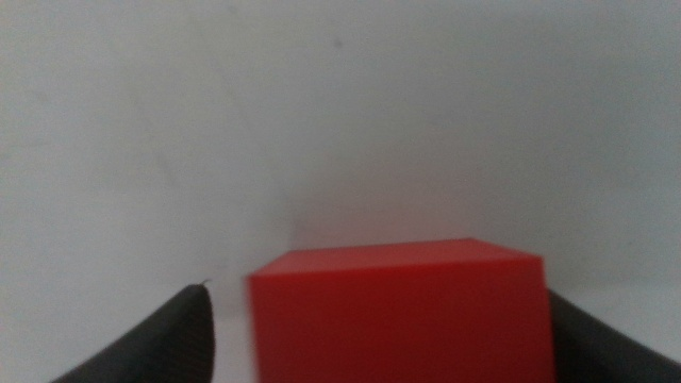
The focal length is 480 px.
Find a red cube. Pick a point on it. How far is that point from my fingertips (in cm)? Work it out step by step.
Where the fingertips would meet: at (360, 309), depth: about 11.9 cm
Red cube: at (424, 312), depth: about 8.8 cm
Forward = object depth - fingertip depth = 8.8 - 11.9 = -3.1 cm
Right of the fingertips: about 1.1 cm
Down from the fingertips: about -0.7 cm
Straight-line distance = sqrt(forward^2 + right^2 + down^2) = sqrt((-3.1)^2 + 1.1^2 + (-0.7)^2) = 3.4 cm
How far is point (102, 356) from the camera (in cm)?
8.4
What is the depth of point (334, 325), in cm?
8.9
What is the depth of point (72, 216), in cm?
13.6
